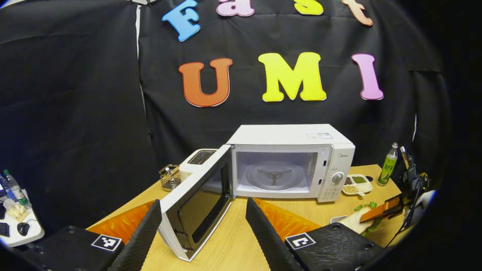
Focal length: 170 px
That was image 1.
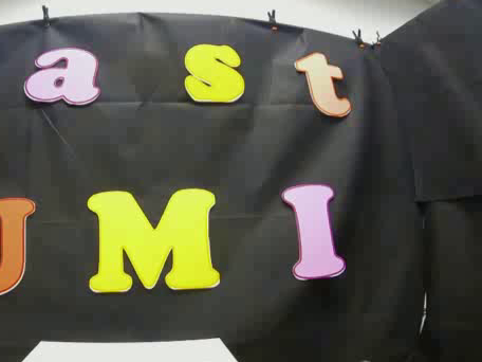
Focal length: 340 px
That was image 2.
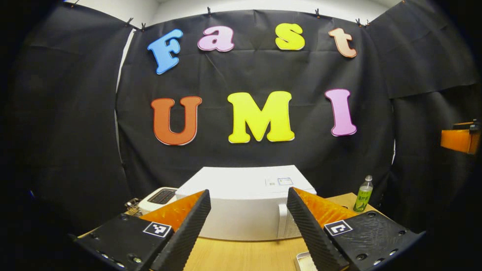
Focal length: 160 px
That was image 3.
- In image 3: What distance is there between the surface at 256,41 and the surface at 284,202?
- A straight line from the surface at 256,41 to the surface at 284,202 would be 0.894 m long.
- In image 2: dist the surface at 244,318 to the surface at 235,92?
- In the real scene, the surface at 244,318 and the surface at 235,92 are separated by 0.716 m, point to point.
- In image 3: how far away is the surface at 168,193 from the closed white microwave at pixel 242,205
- The closed white microwave at pixel 242,205 and the surface at 168,193 sit about 0.313 m from each other.
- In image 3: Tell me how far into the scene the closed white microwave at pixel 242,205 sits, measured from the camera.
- Along the camera's viewing axis, the closed white microwave at pixel 242,205 is 0.359 m out.
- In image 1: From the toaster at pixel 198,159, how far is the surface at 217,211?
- Going straight from the toaster at pixel 198,159 to the surface at 217,211 covers 0.230 m.
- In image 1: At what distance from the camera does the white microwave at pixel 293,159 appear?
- The scene depth at the white microwave at pixel 293,159 is 0.675 m.
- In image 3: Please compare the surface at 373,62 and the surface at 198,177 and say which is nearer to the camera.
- Measured from the camera, the closer of the surface at 373,62 and the surface at 198,177 is the surface at 198,177.
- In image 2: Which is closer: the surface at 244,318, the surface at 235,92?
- Of the two, the surface at 244,318 and the surface at 235,92, the one nearest the camera is the surface at 244,318.
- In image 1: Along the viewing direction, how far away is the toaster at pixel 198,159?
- The toaster at pixel 198,159 lies at roughly 0.576 m from the camera.
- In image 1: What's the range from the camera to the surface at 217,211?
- The distance from the camera to the surface at 217,211 is 0.430 m.
